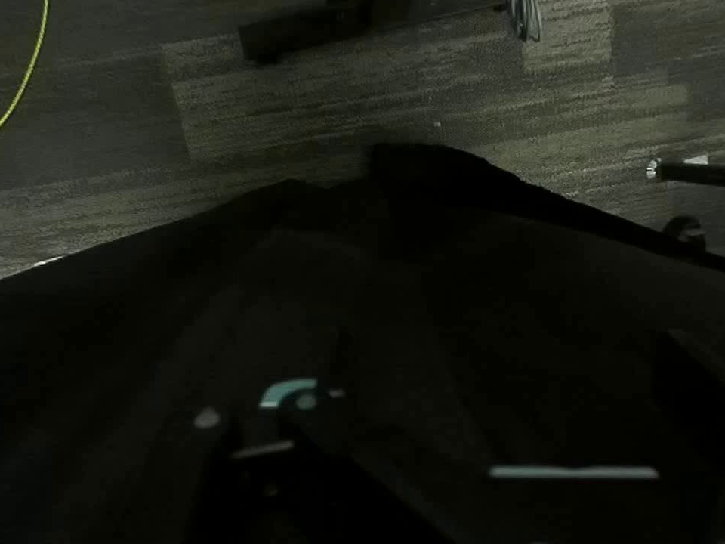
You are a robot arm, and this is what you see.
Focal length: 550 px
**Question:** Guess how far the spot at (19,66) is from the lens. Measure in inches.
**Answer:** Approximately 50.9 in

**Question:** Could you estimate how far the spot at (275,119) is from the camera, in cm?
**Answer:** Approximately 130.6 cm

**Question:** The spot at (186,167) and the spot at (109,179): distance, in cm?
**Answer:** Approximately 18.2 cm

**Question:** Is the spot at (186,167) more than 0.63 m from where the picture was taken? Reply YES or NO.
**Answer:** YES

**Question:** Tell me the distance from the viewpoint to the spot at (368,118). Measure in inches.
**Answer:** Approximately 51.2 in

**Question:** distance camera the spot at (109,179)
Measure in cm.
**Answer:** Approximately 135.1 cm

